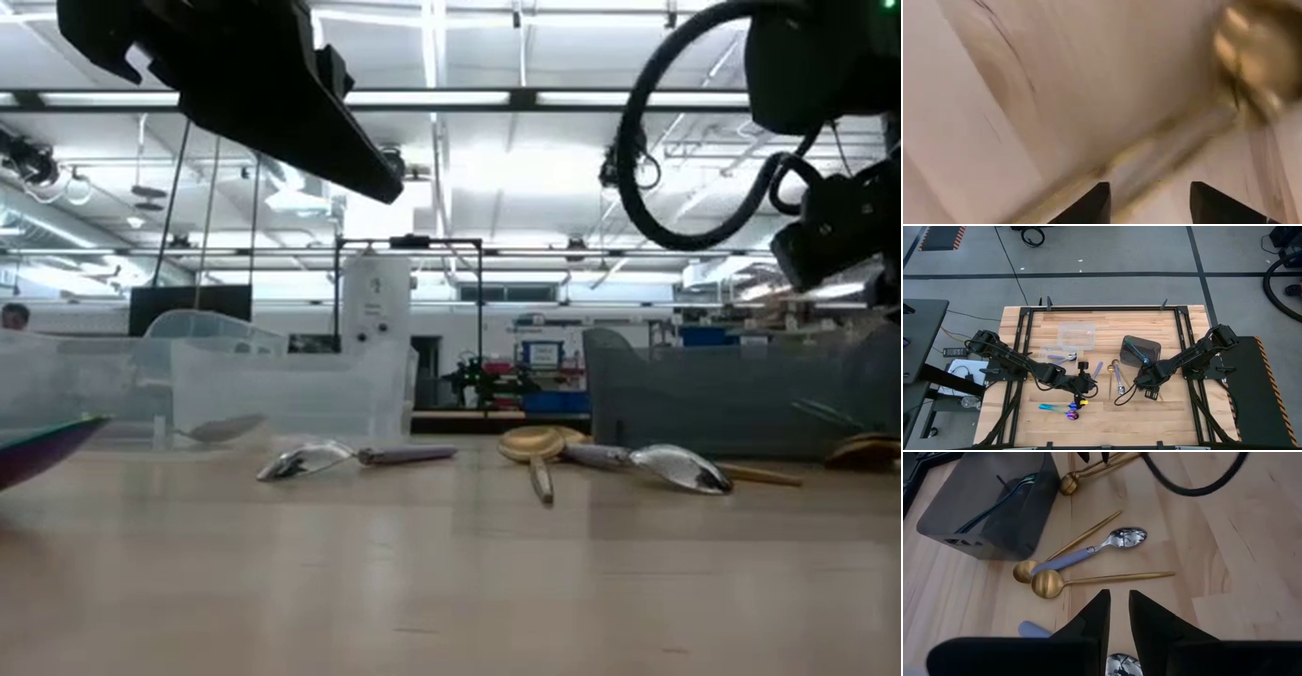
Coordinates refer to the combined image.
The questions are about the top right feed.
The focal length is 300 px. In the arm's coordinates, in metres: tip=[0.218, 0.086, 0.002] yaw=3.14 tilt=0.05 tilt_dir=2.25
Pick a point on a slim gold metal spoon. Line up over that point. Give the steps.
Slim gold metal spoon: pixel (1264, 53)
Where the gripper would land: (1150, 169)
Error right in the picture ≈ 0.039 m
Error up in the picture ≈ 0.048 m
Picture right, in the arm's axes = (cos(yaw), sin(yaw)) = (cos(3.14), sin(3.14)) = (-1.000, 0.002)
Picture up, in the arm's axes = (-sin(yaw), cos(yaw)) = (-0.002, -1.000)
Move = error right × picture right + error up × picture up = 0.039 × (-1.000, 0.002) + 0.048 × (-0.002, -1.000) = (-0.039, -0.048) m
Goal = tip + move = (0.218, 0.086) + (-0.039, -0.048) = (0.179, 0.038) m
Distance to move = √((-0.039)² + (-0.048)²) = 0.062 m
Lined up to begin with (within 0.02 m)? 0.062 ≥ 0.02, so no
